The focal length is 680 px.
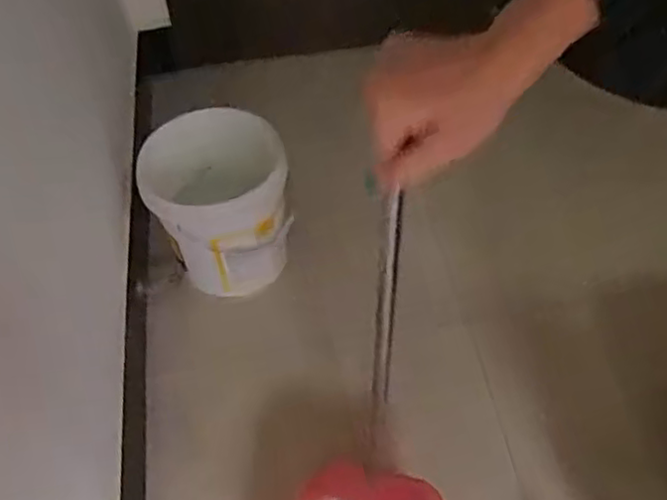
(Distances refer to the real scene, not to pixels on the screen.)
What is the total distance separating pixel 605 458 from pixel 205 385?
66.2cm

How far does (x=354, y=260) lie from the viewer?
163.5 cm

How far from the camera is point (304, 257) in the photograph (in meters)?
1.595

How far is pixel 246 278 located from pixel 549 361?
57.4cm

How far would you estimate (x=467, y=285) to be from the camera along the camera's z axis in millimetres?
1067

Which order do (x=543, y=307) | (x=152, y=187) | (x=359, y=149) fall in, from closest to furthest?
(x=543, y=307) < (x=152, y=187) < (x=359, y=149)

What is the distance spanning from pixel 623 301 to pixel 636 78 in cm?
75.3

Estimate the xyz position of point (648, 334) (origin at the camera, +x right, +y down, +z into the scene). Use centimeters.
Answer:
(50.4, 13.6, 110.0)

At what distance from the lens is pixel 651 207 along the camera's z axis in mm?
1033

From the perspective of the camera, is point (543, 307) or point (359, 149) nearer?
point (543, 307)

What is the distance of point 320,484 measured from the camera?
100.2 cm

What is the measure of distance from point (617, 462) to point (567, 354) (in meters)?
0.186

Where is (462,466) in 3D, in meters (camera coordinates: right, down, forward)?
(0.198, 0.335, 1.044)

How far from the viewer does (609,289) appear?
109.3 centimetres

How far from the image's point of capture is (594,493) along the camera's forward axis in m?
1.068

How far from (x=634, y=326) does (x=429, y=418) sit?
0.366 metres

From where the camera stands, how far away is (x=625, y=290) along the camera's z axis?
1096 millimetres

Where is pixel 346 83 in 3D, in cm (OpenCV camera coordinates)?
(2.7, -34.6, 144.8)

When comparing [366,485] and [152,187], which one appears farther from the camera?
[152,187]

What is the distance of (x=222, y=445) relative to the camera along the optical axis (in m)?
1.118

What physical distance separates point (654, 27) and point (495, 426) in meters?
0.786

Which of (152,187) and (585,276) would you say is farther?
(152,187)

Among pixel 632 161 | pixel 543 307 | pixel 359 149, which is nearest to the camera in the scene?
pixel 632 161
